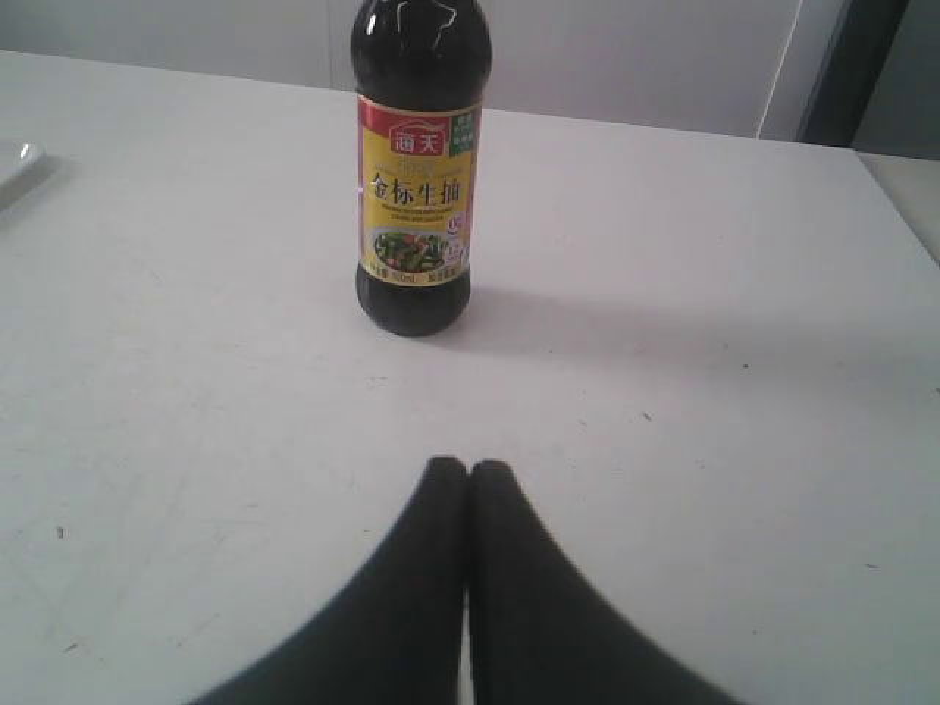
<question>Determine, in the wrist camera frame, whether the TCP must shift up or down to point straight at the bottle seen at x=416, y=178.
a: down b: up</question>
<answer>b</answer>
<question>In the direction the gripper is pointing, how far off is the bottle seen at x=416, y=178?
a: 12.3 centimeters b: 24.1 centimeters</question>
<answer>b</answer>
